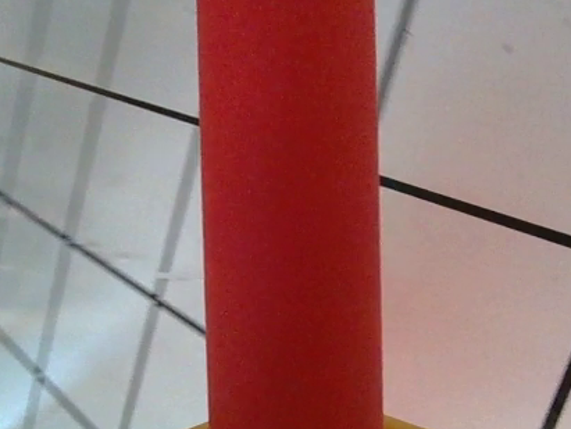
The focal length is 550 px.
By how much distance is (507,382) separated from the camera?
0.609ft

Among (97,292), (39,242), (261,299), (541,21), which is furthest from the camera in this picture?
(39,242)

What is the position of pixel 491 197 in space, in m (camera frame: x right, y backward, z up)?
(0.072, -0.194, 0.006)

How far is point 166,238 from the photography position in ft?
0.990

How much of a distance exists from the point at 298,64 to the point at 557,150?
157 mm

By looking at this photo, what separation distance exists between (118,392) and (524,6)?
0.934 ft

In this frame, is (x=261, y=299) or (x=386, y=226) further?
(x=386, y=226)

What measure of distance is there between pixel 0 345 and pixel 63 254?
114mm

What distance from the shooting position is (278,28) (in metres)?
0.051

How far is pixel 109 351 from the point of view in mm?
329

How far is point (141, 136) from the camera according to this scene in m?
0.322

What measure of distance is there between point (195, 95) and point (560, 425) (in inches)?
8.85

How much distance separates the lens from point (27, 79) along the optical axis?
41.3cm

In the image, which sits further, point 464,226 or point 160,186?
point 160,186

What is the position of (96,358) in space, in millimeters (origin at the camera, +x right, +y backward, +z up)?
(-118, -337, -90)

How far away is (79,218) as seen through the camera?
0.357 meters

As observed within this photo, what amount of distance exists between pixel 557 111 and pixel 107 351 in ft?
0.898

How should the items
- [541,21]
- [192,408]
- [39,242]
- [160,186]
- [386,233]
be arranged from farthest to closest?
[39,242]
[160,186]
[192,408]
[386,233]
[541,21]

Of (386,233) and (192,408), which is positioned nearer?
(386,233)

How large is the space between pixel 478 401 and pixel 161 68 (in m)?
0.237

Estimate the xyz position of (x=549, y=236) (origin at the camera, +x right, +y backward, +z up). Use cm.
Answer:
(8.7, -18.1, -0.7)

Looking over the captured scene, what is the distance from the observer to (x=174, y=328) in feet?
0.962

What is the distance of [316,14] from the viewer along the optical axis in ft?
0.170
